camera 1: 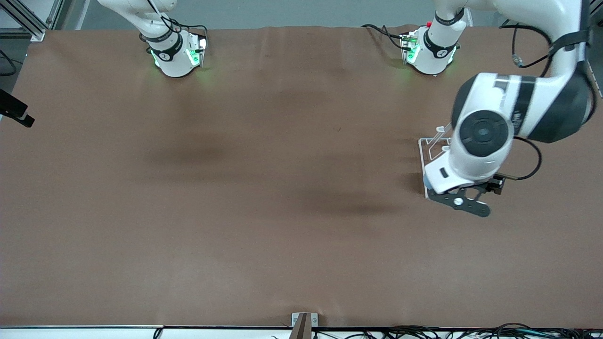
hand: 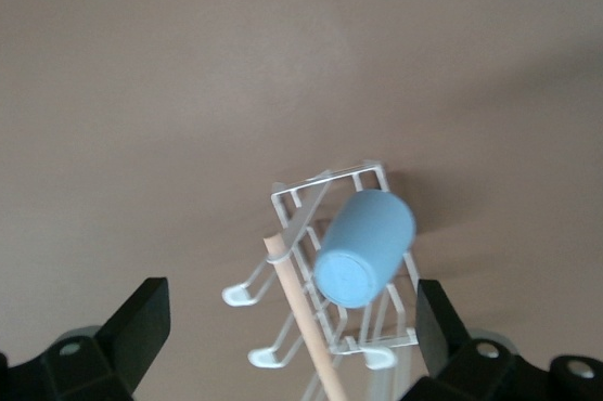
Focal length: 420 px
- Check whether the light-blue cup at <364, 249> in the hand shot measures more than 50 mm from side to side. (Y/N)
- Y
